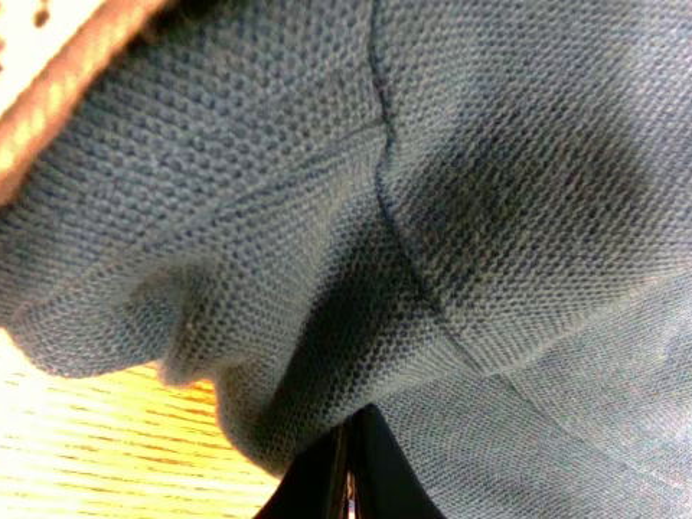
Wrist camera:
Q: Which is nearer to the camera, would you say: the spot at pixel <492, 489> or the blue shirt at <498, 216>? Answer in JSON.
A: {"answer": "blue shirt at <498, 216>"}
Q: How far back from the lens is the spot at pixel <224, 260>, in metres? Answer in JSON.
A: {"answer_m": 0.070}
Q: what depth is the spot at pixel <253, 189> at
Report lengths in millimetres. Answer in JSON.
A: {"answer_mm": 67}
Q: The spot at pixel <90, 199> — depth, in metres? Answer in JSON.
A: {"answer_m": 0.061}
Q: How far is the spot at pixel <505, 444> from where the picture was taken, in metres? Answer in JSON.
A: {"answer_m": 0.115}
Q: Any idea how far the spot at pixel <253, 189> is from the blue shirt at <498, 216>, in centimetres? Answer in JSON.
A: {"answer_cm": 4.2}
